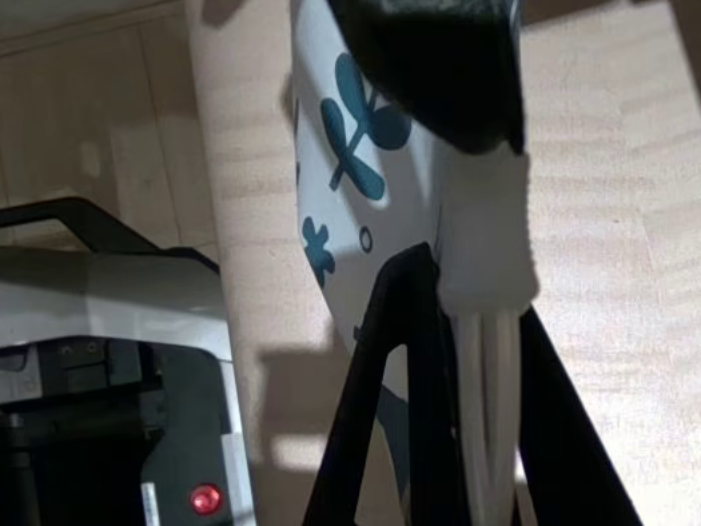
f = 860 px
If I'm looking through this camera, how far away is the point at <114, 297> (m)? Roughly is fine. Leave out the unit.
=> 0.81
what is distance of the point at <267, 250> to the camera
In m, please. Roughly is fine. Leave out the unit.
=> 0.27
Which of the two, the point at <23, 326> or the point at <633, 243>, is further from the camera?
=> point at <23, 326>
